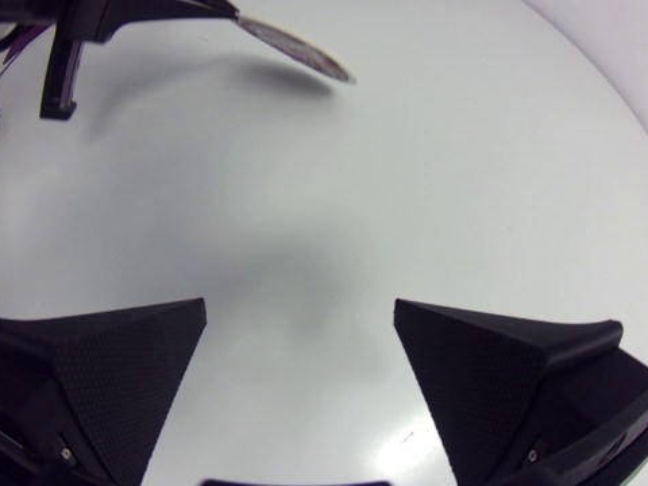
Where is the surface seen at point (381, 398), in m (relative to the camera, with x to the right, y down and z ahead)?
(0.035, 0.092, 0.164)

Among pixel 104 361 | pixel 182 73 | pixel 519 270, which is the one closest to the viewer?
pixel 104 361

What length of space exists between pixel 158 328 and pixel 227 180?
0.473ft

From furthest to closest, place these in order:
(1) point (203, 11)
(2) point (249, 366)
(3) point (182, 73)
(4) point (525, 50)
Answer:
1. (4) point (525, 50)
2. (3) point (182, 73)
3. (2) point (249, 366)
4. (1) point (203, 11)

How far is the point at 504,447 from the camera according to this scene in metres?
0.050

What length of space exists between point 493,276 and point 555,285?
0.065 meters

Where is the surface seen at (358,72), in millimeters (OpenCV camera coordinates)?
(32, -147, 236)

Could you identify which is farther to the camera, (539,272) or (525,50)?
(525,50)

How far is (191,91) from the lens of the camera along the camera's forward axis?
0.737ft

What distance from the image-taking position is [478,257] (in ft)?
0.630

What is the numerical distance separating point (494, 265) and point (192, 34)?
0.357m

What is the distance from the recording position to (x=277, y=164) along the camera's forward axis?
0.205 meters

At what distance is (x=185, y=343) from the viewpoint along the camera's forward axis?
9.3 centimetres

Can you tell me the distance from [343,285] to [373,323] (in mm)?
29

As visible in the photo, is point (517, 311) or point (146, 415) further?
point (517, 311)

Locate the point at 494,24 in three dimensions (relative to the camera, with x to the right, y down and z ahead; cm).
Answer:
(23.8, -28.7, 28.9)

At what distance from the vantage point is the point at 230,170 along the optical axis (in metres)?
0.202

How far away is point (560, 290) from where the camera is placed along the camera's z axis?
18.7 centimetres

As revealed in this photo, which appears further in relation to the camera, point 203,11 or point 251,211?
point 251,211

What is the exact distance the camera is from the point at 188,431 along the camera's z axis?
0.151 m

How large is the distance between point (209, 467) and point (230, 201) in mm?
177

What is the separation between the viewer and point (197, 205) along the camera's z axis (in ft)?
0.636

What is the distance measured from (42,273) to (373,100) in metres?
0.310
